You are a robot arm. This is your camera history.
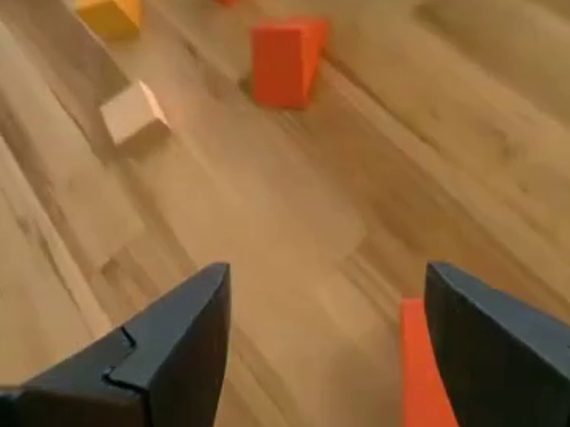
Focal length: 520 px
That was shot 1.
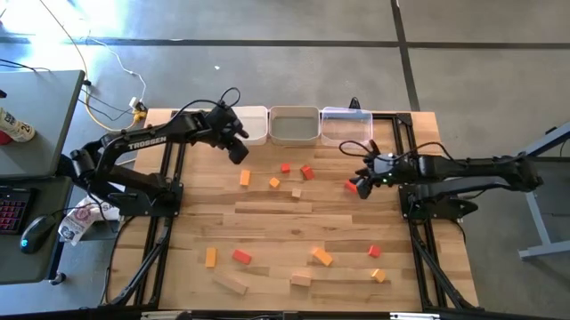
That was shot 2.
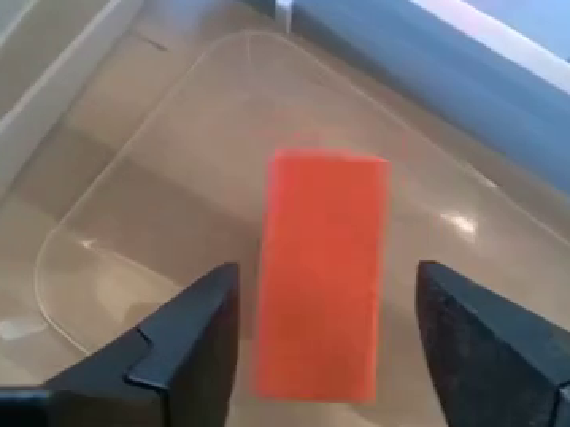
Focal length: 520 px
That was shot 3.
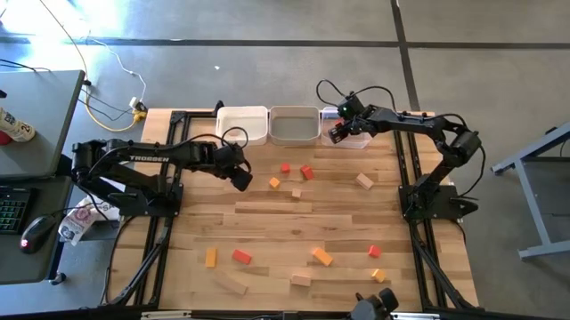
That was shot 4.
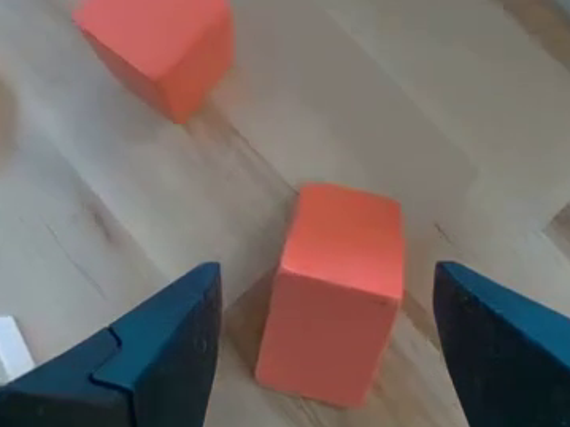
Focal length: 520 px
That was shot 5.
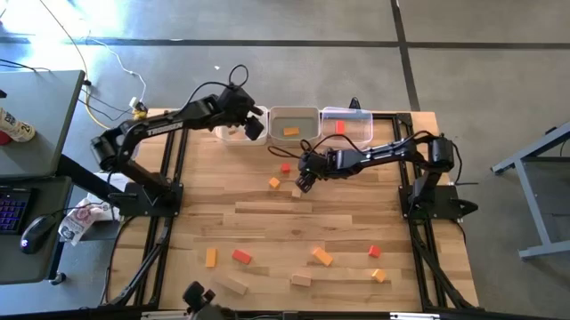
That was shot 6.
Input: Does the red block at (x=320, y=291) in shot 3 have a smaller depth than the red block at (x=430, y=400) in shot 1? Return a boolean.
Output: true
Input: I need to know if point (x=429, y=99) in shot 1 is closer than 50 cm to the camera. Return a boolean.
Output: true
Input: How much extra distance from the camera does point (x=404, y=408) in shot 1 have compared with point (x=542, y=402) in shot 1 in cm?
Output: ~13.8 cm
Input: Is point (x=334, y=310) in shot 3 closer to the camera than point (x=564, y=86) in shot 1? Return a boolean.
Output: true
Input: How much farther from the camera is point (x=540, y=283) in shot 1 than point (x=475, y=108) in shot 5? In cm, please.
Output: 5.1 cm
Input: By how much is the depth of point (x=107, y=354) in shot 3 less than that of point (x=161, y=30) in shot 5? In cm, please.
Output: 5.9 cm
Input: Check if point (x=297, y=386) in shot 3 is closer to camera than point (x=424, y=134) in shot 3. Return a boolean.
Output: true
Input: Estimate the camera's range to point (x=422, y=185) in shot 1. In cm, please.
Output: ~23.4 cm
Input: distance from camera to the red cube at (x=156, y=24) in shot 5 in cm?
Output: ~12.6 cm
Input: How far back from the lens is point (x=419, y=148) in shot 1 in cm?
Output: ~24.1 cm
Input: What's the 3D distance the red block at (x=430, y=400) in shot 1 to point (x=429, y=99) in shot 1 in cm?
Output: ~13.7 cm
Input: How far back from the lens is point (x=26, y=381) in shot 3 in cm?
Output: ~15.3 cm
